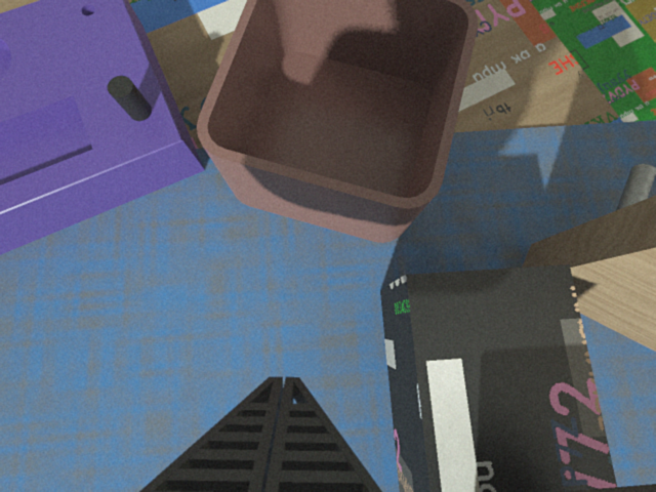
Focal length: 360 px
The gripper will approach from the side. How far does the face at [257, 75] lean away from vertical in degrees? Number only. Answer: 0
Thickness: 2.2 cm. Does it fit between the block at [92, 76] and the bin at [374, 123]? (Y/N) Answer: N.
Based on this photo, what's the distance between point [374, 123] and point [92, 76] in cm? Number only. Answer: 13.6
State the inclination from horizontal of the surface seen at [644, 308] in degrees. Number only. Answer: 90
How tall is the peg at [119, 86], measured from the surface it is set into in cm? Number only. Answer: 1.7
